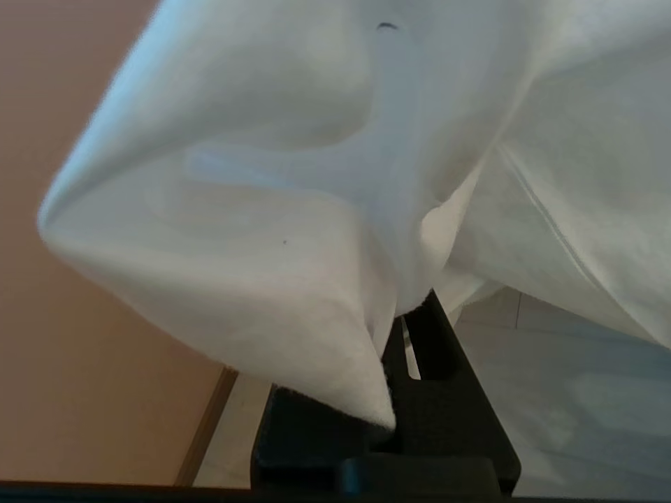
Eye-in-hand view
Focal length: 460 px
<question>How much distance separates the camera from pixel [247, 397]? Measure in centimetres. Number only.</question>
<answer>95.5</answer>
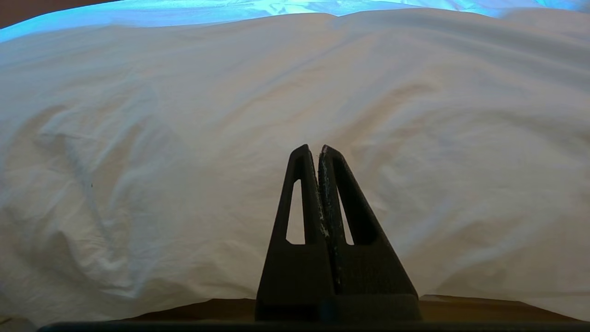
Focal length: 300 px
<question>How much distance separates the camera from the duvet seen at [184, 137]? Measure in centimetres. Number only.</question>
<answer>33.0</answer>
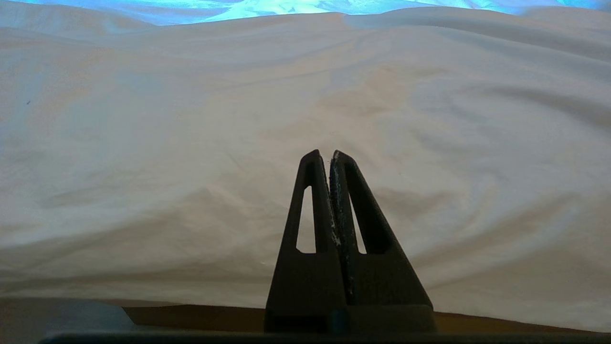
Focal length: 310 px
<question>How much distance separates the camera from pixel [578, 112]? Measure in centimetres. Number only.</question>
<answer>30.1</answer>
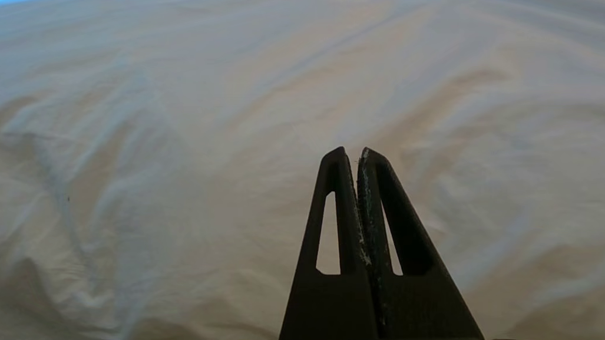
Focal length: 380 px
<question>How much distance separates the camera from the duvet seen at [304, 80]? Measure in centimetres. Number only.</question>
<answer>35.4</answer>
